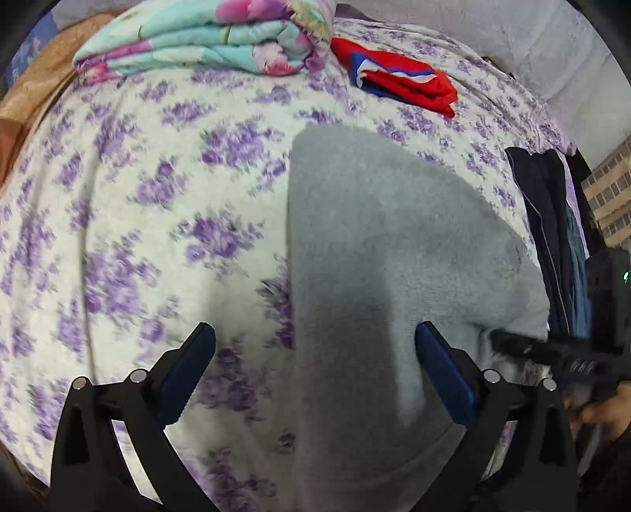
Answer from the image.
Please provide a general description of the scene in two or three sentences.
The photograph shows a bed on which several fabric items have been placed, including a plain grey piece near the centre and a colourful folded blanket towards the back. Two black gripper jaws reach in from the bottom of the view. At the right edge, a hand is partly visible beside another black device.
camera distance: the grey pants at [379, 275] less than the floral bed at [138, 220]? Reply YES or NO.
YES
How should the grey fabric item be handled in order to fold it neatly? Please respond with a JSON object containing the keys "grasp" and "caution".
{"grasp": "Hold the fabric by its edges and fold it over slowly", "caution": "Avoid pinching the bed cover beneath it"}
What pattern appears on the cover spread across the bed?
The cover bears clusters of purple flowers on a white background.
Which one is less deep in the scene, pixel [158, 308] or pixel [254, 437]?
pixel [254, 437]
